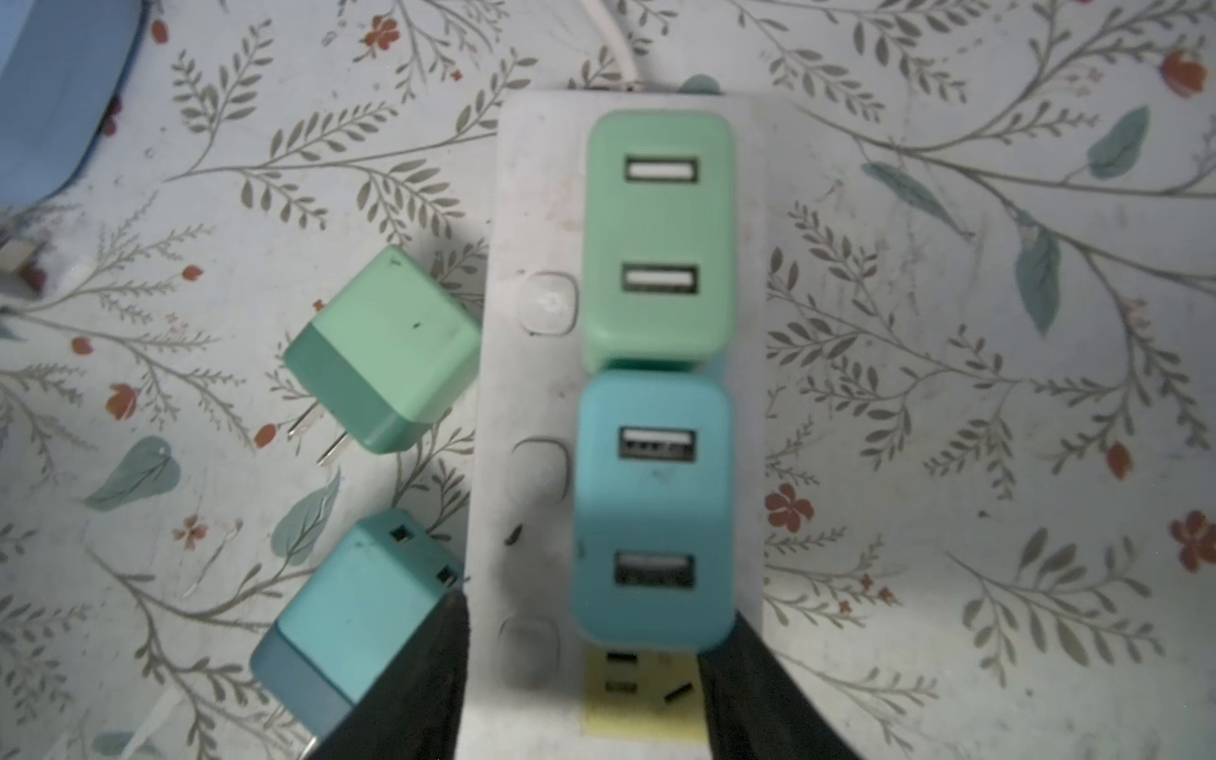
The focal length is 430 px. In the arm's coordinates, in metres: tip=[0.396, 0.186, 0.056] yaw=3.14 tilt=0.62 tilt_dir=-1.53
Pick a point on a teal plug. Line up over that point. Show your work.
Teal plug: pixel (654, 507)
Spot straight below the gripper: (583, 590)
Error right in the image ≈ 0.012 m
Error up in the image ≈ 0.026 m
Image right, in the arm's axes = (cos(yaw), sin(yaw)) = (cos(3.14), sin(3.14)) = (-1.000, 0.002)
Image up, in the arm's axes = (-sin(yaw), cos(yaw)) = (-0.002, -1.000)
Move = error right * image right + error up * image up = 0.012 * (-1.000, 0.002) + 0.026 * (-0.002, -1.000) = (-0.012, -0.026) m
New position = tip + move = (0.396, 0.186) + (-0.012, -0.026) = (0.384, 0.160) m
Distance to move = sqrt((-0.012)^2 + (-0.026)^2) = 0.029 m
Already lined up (within 0.02 m)? 0.029 >= 0.02, so no
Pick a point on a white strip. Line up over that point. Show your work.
White strip: pixel (526, 394)
Spot straight below the gripper: (583, 590)
Error right in the image ≈ -0.015 m
Error up in the image ≈ 0.047 m
Image right, in the arm's axes = (cos(yaw), sin(yaw)) = (cos(3.14), sin(3.14)) = (-1.000, 0.002)
Image up, in the arm's axes = (-sin(yaw), cos(yaw)) = (-0.002, -1.000)
Move = error right * image right + error up * image up = -0.015 * (-1.000, 0.002) + 0.047 * (-0.002, -1.000) = (0.015, -0.047) m
New position = tip + move = (0.396, 0.186) + (0.015, -0.047) = (0.411, 0.139) m
Distance to move = sqrt(0.015^2 + (-0.047)^2) = 0.049 m
Already lined up (within 0.02 m)? 0.049 >= 0.02, so no
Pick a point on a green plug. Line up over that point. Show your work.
Green plug: pixel (657, 236)
Spot straight below the gripper: (583, 590)
Error right in the image ≈ 0.014 m
Error up in the image ≈ 0.067 m
Image right, in the arm's axes = (cos(yaw), sin(yaw)) = (cos(3.14), sin(3.14)) = (-1.000, 0.002)
Image up, in the arm's axes = (-sin(yaw), cos(yaw)) = (-0.002, -1.000)
Move = error right * image right + error up * image up = 0.014 * (-1.000, 0.002) + 0.067 * (-0.002, -1.000) = (-0.014, -0.067) m
New position = tip + move = (0.396, 0.186) + (-0.014, -0.067) = (0.382, 0.119) m
Distance to move = sqrt((-0.014)^2 + (-0.067)^2) = 0.068 m
Already lined up (within 0.02 m)? 0.068 >= 0.02, so no
